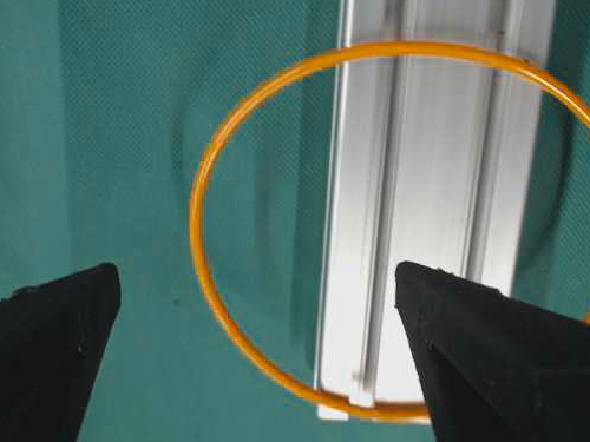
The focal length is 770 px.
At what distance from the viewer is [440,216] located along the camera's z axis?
0.25 metres

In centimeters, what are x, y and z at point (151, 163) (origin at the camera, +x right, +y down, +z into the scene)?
(-5.0, -2.0, 26.4)

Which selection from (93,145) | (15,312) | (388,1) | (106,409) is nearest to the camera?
(15,312)

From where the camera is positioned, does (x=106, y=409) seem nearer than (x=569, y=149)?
No

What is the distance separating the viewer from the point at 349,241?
0.25 metres

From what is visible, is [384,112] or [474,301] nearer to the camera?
[474,301]

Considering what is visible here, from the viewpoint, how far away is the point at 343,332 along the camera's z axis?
264 millimetres

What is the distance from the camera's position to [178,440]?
31.4 centimetres

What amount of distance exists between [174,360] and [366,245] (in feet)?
0.32

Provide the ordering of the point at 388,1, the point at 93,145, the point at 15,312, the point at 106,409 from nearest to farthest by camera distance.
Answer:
1. the point at 15,312
2. the point at 388,1
3. the point at 93,145
4. the point at 106,409

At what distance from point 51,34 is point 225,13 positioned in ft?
0.19

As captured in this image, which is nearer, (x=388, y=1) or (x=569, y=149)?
(x=388, y=1)

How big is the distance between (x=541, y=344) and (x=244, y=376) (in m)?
0.22

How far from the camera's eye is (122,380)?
0.30 m

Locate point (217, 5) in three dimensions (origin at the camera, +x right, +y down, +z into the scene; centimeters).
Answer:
(-2.5, -6.9, 24.8)

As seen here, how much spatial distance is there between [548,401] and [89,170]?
20.7 cm

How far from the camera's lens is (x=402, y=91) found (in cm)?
23.4

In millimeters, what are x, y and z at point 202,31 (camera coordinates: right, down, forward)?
(-30, -62, 250)

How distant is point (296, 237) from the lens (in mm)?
276

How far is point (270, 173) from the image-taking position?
267 mm

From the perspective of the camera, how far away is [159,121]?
0.851 feet

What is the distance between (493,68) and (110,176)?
0.430 ft

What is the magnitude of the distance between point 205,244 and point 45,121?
0.229 ft
